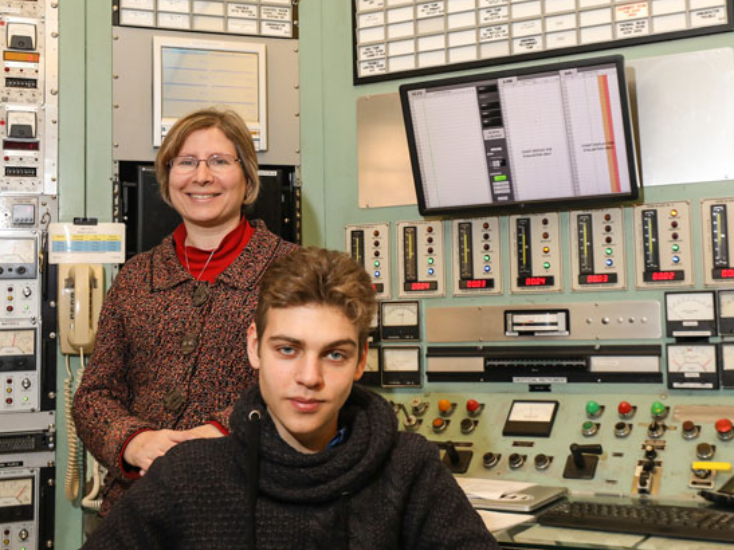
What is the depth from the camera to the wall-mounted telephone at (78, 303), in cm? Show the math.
Edges: (81, 263), (81, 355)
True span across the line of sight ~ 30.6 cm
Apparent span = 355 - 263 = 92 px
Focal length ~ 810 px
Distance from the camera = focal length * true span / apparent span = 810 * 30.6 / 92 = 269.4 cm
